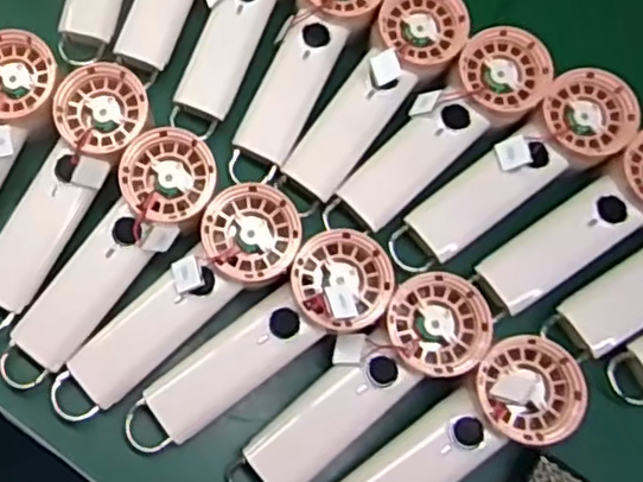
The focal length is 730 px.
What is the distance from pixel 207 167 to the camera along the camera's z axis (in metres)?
0.470

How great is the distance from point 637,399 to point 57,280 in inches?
15.62

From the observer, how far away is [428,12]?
0.544m

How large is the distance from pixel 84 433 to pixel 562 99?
40.2cm

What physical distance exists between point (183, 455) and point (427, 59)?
320 millimetres

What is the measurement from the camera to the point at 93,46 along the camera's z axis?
0.524 meters

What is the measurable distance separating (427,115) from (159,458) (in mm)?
298

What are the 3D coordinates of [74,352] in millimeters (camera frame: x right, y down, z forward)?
(-160, 72, 455)

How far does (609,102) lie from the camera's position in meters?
0.552

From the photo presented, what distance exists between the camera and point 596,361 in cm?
53.7

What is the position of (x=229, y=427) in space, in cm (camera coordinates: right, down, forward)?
(-6.2, 12.1, 47.9)

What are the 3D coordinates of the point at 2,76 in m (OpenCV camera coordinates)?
(-0.219, -0.113, 0.466)

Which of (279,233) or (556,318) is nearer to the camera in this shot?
(279,233)

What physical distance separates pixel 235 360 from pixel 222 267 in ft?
0.194

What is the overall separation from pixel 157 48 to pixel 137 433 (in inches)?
10.77

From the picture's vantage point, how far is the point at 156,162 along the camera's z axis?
0.471m

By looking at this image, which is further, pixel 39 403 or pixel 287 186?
pixel 287 186

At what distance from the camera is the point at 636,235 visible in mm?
561

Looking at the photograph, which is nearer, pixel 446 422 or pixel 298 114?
pixel 446 422

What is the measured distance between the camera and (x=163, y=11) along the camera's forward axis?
1.739 ft

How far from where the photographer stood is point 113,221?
1.543 ft
